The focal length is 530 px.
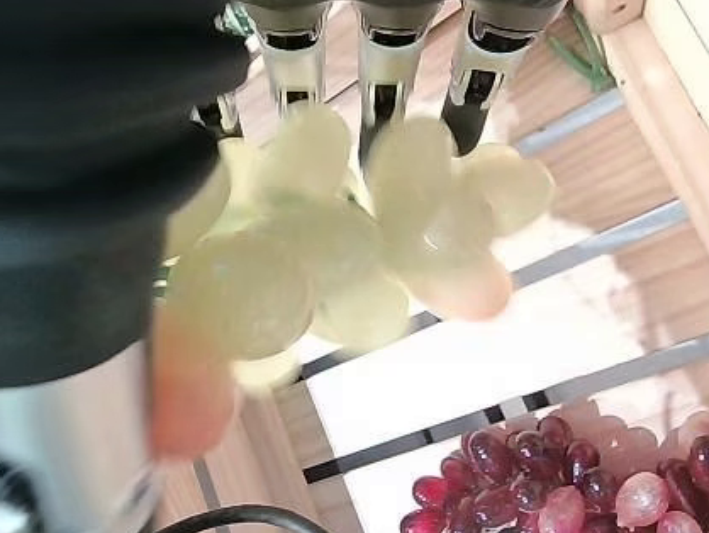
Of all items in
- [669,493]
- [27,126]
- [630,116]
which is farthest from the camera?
[630,116]

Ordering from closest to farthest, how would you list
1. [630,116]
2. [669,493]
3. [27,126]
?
[27,126] → [669,493] → [630,116]

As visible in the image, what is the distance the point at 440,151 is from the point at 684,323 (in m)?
0.231

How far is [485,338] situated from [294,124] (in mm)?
240

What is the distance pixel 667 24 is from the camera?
0.248 meters

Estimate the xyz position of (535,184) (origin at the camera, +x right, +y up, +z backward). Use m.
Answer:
(0.045, 0.021, -0.136)

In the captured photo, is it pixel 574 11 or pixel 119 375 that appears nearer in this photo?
pixel 119 375

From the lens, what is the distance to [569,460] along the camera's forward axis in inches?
11.20

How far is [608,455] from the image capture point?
28.2 cm

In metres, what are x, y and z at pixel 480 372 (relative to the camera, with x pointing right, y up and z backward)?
(0.079, -0.067, -0.336)

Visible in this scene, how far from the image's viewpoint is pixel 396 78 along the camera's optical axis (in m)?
0.127

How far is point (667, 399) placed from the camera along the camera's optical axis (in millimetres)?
293

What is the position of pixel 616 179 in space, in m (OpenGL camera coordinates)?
(0.146, 0.049, -0.304)

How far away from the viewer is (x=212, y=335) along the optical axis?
0.330 ft

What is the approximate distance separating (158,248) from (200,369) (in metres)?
0.042

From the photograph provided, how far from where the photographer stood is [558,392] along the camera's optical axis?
12.45 inches

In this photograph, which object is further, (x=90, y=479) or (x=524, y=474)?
(x=524, y=474)

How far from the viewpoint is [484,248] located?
0.403 feet

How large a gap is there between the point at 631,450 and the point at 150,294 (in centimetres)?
29.4

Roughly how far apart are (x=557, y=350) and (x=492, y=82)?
0.227 metres

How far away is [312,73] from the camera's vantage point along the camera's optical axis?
0.408 feet

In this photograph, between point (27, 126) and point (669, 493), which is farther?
point (669, 493)
